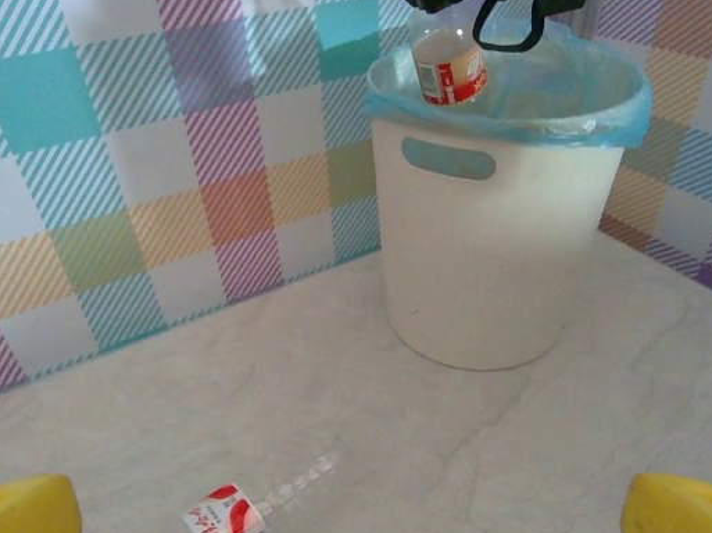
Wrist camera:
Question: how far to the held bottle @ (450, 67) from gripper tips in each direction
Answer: Right: 9 centimetres, up: 5 centimetres and forward: 42 centimetres

